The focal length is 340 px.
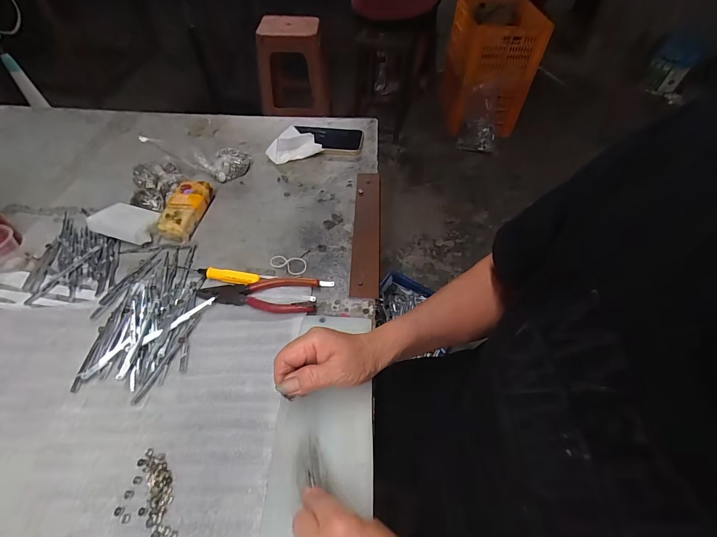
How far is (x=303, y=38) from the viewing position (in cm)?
139.6

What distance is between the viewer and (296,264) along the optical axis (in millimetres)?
474

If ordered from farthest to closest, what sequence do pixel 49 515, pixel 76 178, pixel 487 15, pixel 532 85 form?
pixel 532 85, pixel 487 15, pixel 76 178, pixel 49 515

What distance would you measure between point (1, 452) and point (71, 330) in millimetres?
129

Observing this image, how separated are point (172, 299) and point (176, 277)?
0.046 meters

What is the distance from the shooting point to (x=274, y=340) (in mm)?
390

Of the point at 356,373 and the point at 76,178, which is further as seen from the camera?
the point at 76,178

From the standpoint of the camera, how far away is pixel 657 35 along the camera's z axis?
141.5 centimetres

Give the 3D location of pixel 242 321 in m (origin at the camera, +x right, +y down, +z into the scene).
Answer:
(-0.138, 0.063, 0.408)

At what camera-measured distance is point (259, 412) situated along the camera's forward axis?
346 millimetres

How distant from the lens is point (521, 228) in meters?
0.376

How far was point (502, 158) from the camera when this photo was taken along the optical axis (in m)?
1.602

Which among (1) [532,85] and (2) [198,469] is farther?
(1) [532,85]

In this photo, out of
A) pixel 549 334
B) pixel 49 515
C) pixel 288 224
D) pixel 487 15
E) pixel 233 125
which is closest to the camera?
pixel 549 334

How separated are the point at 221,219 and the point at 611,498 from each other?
52.6 centimetres

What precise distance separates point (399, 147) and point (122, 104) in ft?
6.357

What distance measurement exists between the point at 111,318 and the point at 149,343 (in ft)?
0.228

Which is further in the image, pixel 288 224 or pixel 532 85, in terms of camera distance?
pixel 532 85

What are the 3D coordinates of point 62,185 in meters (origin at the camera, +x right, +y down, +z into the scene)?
(-0.497, -0.140, 0.576)

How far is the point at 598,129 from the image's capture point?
5.453ft

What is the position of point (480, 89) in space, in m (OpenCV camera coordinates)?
(0.489, -0.719, 1.375)

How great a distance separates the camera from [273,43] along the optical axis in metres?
1.440

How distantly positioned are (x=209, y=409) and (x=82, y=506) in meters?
0.119
